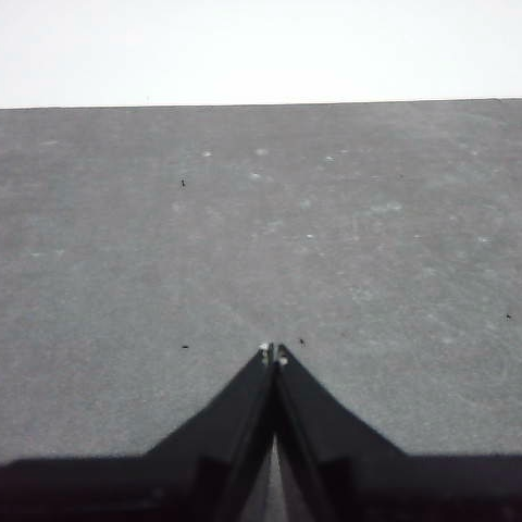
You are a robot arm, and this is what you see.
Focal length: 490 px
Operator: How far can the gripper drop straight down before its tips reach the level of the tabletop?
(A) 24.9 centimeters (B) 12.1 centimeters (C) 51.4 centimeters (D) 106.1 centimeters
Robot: B
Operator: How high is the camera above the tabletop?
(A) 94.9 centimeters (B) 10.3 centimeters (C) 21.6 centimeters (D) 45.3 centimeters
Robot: C
